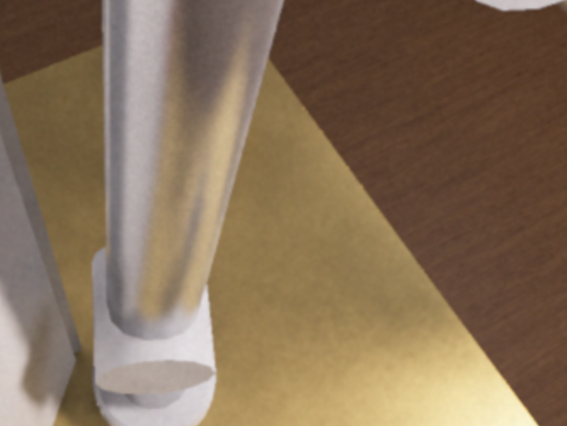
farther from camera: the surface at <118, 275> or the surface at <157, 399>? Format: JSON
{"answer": "surface at <157, 399>"}
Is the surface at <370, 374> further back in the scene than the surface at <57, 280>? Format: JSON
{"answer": true}
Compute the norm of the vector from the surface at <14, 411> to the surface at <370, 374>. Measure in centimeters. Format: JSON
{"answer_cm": 33.9}
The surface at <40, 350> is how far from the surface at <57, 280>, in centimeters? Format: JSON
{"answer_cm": 5.4}
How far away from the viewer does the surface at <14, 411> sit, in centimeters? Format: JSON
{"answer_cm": 54.1}
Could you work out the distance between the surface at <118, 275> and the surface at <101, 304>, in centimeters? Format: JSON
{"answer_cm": 10.3}
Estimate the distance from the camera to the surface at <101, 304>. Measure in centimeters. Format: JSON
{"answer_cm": 53.3}
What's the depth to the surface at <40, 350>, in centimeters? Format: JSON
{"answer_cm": 56.9}
